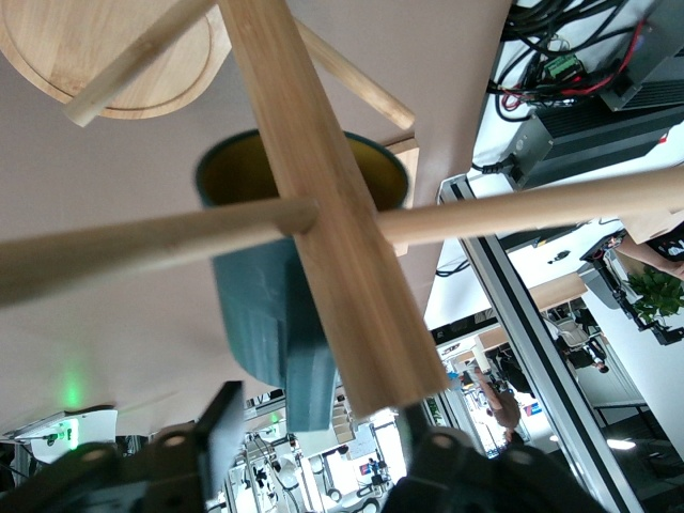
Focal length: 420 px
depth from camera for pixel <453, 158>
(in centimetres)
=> Approximately 57.9 cm.
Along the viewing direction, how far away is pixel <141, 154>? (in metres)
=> 0.383 m from the camera.
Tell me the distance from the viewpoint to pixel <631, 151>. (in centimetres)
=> Estimated at 64.2 cm.
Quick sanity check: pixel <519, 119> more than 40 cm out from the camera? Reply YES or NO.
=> YES.
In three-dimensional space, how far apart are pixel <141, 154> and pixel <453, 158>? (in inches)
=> Somewhere around 15.6 in.
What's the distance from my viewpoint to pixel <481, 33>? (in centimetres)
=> I'd estimate 39.4 cm.
